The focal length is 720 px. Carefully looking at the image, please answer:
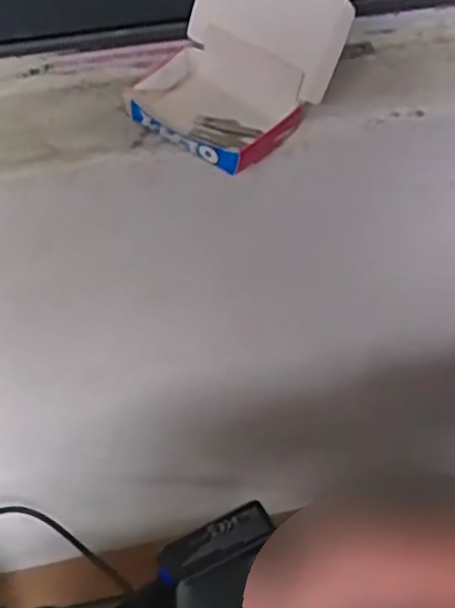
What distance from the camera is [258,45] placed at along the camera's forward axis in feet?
1.051

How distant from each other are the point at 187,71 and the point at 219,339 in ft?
0.460

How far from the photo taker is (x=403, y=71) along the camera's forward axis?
0.360 meters

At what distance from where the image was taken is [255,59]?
0.321 metres

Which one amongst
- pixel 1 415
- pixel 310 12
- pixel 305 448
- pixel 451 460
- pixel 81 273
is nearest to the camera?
pixel 310 12

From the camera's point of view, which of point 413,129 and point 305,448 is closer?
point 413,129

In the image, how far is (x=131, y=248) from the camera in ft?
1.107

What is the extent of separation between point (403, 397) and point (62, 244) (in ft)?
0.894

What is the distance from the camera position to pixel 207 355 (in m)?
0.402

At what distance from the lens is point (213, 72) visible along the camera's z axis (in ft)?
1.080

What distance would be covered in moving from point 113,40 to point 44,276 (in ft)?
0.421

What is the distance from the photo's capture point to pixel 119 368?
0.388m

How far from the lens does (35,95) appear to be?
0.321 meters

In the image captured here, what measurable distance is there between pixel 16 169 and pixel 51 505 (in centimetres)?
26.3

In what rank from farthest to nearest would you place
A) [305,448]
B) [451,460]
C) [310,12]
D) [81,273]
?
[451,460]
[305,448]
[81,273]
[310,12]

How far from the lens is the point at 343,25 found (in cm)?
30.2

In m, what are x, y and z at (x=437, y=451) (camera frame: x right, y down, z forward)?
(0.159, 0.113, 0.554)

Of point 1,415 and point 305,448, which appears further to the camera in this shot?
point 305,448

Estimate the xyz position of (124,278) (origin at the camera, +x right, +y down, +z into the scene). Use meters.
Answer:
(-0.050, -0.012, 0.348)

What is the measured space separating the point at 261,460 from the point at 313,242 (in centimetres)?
19.7

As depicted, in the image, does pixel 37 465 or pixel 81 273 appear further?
pixel 37 465

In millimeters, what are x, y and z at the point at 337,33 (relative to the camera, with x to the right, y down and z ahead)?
(44, -110, 308)

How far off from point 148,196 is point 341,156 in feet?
0.287
